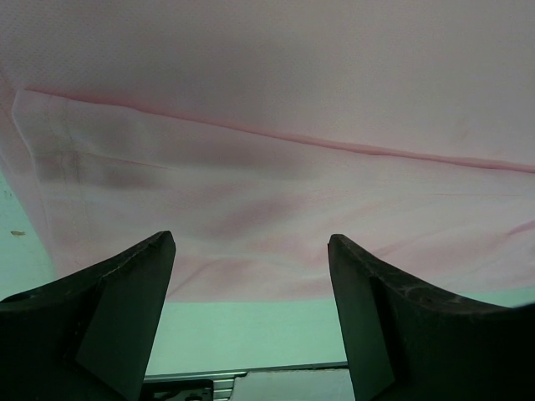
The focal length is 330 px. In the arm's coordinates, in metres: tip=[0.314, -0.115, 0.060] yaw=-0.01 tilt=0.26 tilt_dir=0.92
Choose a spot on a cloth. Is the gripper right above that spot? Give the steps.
Cloth: at (267, 124)
Spot straight below the gripper: (240, 187)
Gap right in the image ~ 0.015 m
Gap up in the image ~ 0.037 m
Image right, in the arm's axes = (cos(yaw), sin(yaw)) = (cos(-0.01), sin(-0.01)) = (1.000, -0.010)
Image up, in the arm's axes = (-sin(yaw), cos(yaw)) = (0.010, 1.000)
Move = gap right * image right + gap up * image up = 0.015 * (1.000, -0.010) + 0.037 * (0.010, 1.000) = (0.015, 0.037) m
Goal = tip + move = (0.314, -0.115) + (0.015, 0.037) = (0.329, -0.078) m
Distance to move = sqrt(0.015**2 + 0.037**2) = 0.040 m
Lined up (within 0.02 m)? 0.040 >= 0.02, so no
